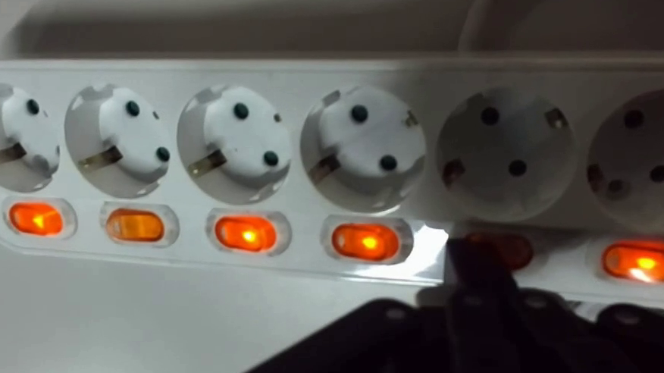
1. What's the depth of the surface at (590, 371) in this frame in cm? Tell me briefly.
Its depth is about 9.1 cm.
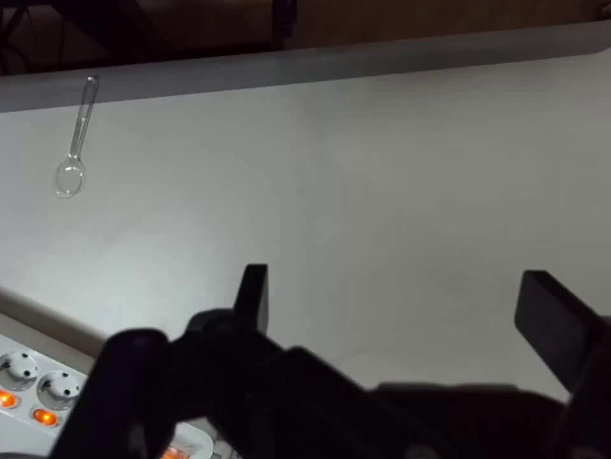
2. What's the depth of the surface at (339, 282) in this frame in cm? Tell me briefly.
Its depth is about 50.1 cm.
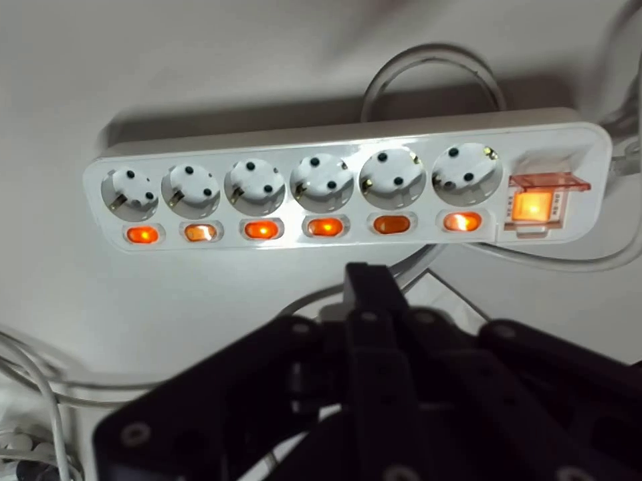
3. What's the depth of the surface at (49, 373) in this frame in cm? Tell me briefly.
Its depth is about 44.1 cm.
